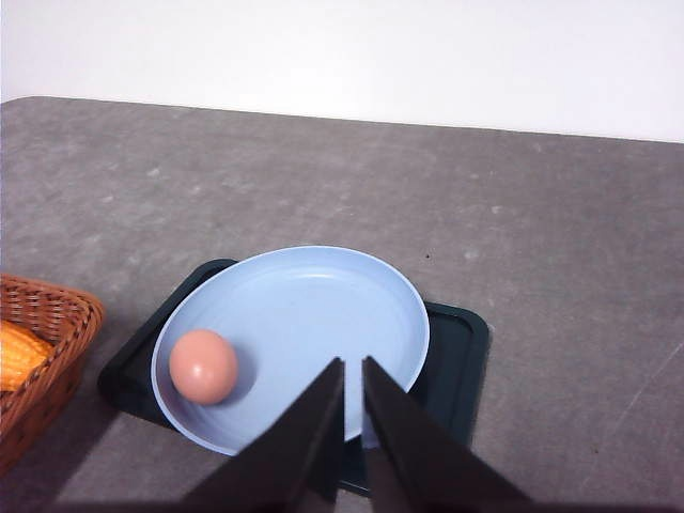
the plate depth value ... 40.1 centimeters.
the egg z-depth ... 32.1 centimeters.
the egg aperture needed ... 4.4 centimeters.
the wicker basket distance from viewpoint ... 35.3 centimeters.
